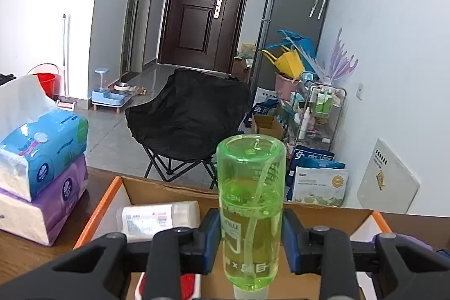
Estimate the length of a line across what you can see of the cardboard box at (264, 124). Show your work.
True size ~ 23.7 cm
Opposite edges: (252, 121), (283, 129)
Size in pixels = sqrt((283 - 252)**2 + (129 - 121)**2) = 32 px
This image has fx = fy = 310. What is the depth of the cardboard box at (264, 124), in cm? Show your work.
Depth = focal length * true size / size in pixels = 310 * 23.7 / 32 = 229.6 cm
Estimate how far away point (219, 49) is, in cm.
434.9
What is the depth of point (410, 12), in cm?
120.0
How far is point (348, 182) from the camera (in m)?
1.621
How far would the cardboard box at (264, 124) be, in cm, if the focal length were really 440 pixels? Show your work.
Depth = focal length * true size / size in pixels = 440 * 23.7 / 32 = 325.9 cm
